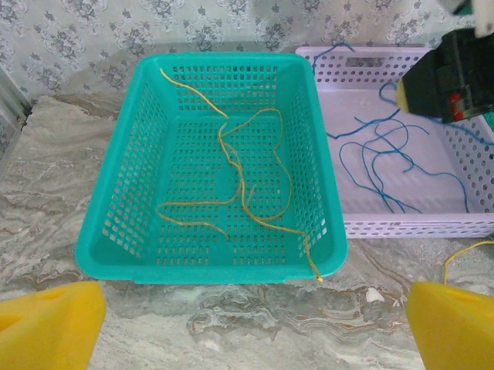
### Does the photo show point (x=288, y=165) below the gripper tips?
No

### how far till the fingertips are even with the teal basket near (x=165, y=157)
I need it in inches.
Approx. 14.9 inches

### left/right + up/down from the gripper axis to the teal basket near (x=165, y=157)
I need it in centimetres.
Left 14.0 centimetres and down 9.4 centimetres

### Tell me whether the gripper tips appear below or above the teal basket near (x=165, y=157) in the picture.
Below

